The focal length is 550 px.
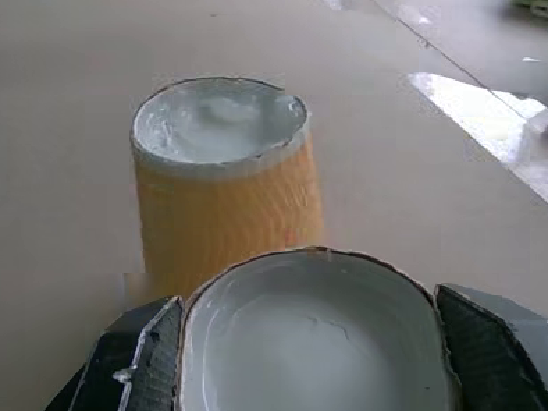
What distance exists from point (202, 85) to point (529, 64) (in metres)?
0.27

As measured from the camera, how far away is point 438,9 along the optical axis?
1.445 feet

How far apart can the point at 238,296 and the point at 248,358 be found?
0.045ft

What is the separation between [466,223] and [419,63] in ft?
0.53

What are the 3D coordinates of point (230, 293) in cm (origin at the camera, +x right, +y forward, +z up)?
(-0.8, 10.5, -1.7)

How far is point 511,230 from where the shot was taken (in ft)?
0.81

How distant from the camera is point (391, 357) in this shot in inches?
3.71

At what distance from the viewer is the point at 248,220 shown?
15.9 centimetres

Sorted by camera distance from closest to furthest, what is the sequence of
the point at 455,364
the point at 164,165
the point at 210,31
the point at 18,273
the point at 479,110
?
the point at 455,364 → the point at 164,165 → the point at 18,273 → the point at 479,110 → the point at 210,31

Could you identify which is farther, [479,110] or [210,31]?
[210,31]

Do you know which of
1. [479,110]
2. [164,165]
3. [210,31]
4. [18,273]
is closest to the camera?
[164,165]

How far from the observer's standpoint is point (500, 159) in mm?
289

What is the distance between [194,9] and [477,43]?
0.22m

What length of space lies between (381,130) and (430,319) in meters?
0.23

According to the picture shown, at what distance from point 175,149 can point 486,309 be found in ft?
0.33

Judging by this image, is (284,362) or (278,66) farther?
(278,66)

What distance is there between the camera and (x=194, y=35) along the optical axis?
0.42m

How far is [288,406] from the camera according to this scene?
88 millimetres

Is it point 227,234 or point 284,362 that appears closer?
point 284,362

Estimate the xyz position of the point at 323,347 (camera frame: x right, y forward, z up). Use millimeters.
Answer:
(9, 97, -25)

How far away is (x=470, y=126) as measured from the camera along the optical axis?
0.31 m

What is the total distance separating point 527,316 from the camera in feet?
0.26

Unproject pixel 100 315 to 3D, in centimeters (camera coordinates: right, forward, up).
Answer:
(-7.0, 21.6, -4.4)
